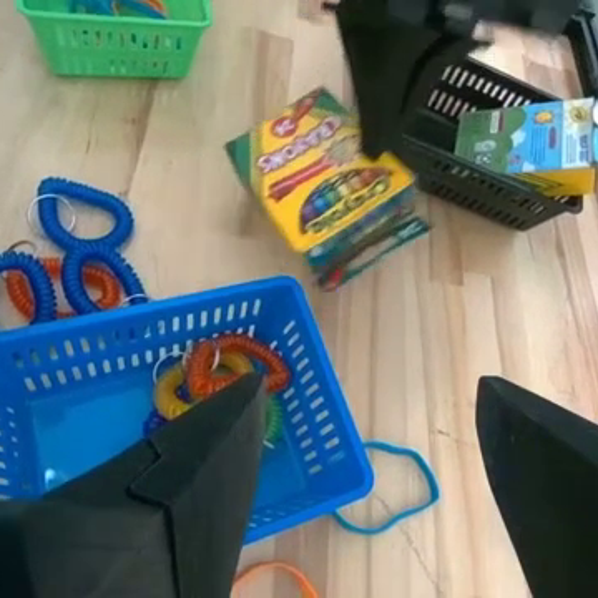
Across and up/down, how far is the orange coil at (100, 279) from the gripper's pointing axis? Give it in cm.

13.8 cm to the left; 3.7 cm down

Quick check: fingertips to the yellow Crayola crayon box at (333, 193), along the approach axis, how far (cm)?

19.4 cm

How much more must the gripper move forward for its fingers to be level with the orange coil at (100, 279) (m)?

0.187 m

